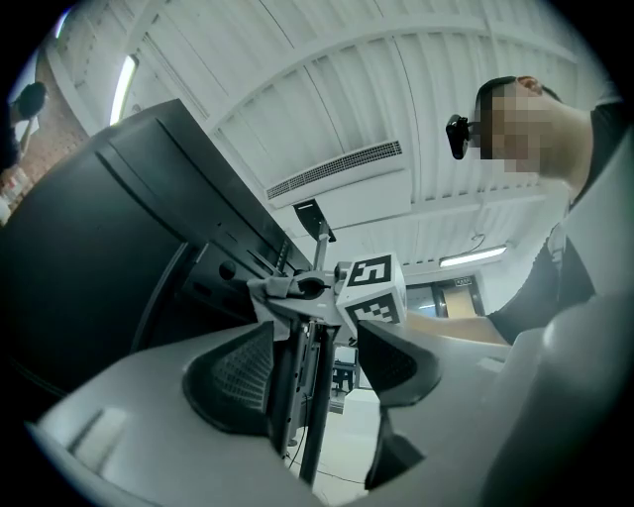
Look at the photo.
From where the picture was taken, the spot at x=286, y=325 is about 0.23 m away.
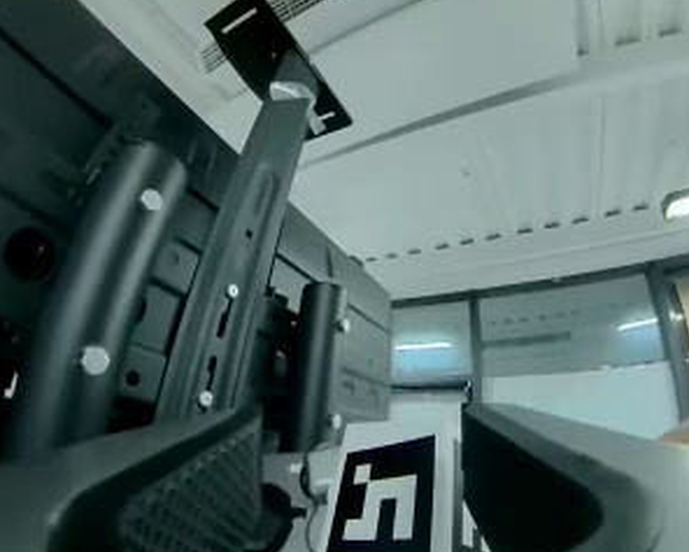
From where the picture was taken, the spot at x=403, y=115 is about 1.44 m away.
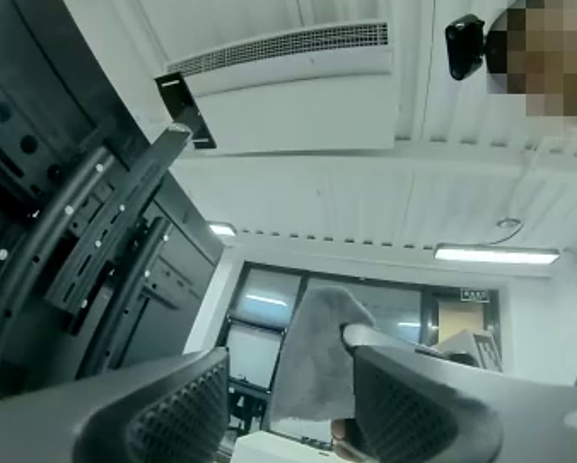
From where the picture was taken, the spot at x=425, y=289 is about 3.22 m away.
